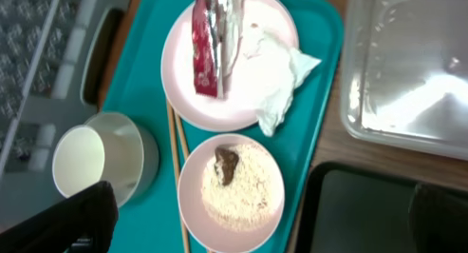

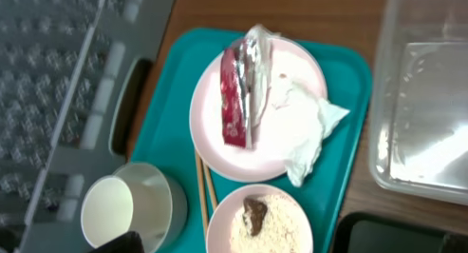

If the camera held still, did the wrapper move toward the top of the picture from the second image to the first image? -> yes
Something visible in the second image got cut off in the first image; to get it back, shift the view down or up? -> up
